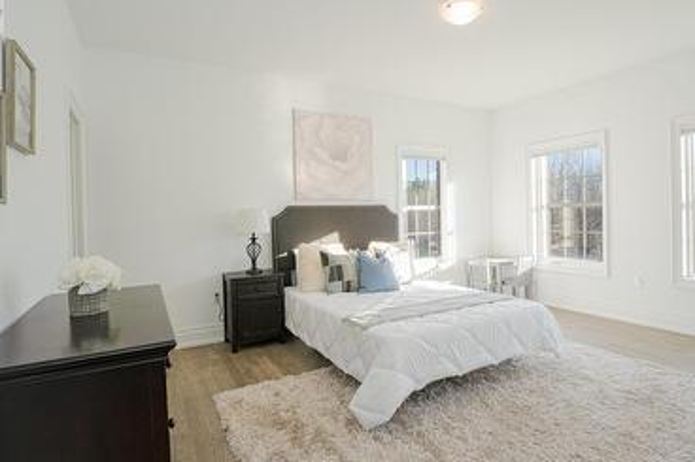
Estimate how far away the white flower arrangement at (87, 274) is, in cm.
151.9
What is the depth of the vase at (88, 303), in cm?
153.8
